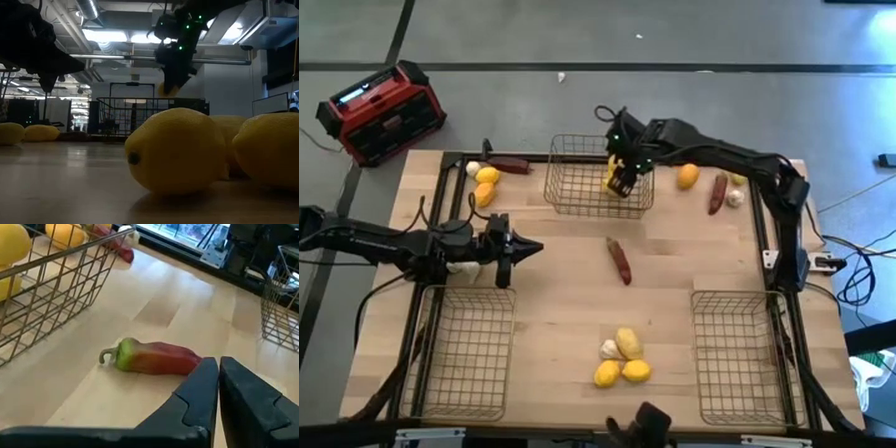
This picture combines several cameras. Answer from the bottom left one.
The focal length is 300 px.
Find: distance between gripper tips and the green stem @ 105,353.
~9.3 in

